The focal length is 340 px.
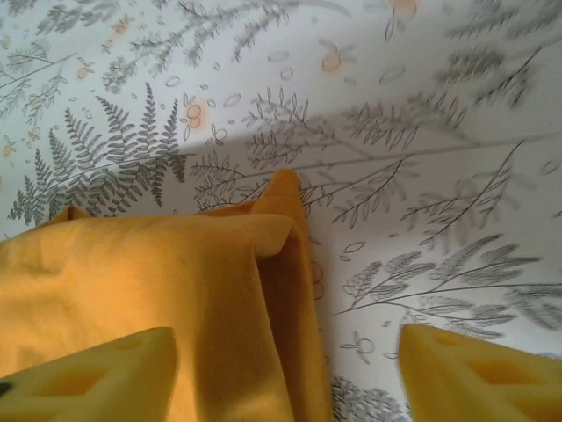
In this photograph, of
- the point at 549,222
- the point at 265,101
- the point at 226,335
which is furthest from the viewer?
the point at 265,101

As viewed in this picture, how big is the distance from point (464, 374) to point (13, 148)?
0.310m

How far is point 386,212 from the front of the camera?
14.1 cm

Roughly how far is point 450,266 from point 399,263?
18 millimetres

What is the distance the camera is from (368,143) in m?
0.148

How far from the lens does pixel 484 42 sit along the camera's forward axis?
135 mm

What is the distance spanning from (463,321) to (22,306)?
0.177m

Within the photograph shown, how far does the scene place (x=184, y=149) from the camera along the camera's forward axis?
18.7 centimetres

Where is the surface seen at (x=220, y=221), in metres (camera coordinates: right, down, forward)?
(-0.021, 0.003, 0.115)

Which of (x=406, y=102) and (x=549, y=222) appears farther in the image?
(x=406, y=102)

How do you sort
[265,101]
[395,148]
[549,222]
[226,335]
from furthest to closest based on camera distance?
1. [265,101]
2. [395,148]
3. [549,222]
4. [226,335]

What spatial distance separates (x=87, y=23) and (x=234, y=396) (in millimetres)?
262

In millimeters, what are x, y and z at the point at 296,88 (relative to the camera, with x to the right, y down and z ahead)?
(6, -59, 165)

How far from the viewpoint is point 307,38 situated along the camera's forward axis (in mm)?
167

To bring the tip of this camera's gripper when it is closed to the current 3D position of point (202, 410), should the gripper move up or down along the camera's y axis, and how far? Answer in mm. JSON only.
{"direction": "down", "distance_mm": 22}

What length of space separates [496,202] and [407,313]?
0.174 feet

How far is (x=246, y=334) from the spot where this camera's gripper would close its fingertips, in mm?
13

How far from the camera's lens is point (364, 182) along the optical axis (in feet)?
0.479

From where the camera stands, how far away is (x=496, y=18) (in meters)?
0.134

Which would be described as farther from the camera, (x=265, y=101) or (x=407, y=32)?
(x=265, y=101)

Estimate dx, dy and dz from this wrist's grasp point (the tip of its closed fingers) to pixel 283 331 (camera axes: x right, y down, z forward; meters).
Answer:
(-0.001, 0.011, 0.039)

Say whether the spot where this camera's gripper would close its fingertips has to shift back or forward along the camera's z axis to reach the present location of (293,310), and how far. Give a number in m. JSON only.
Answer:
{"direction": "forward", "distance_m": 0.039}

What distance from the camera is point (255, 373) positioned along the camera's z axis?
3.89 inches

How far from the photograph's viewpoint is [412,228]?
0.136m

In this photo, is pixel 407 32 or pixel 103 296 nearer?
pixel 103 296

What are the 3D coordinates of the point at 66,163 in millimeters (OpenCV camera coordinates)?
(-144, -32, 226)

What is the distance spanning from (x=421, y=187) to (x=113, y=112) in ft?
0.613
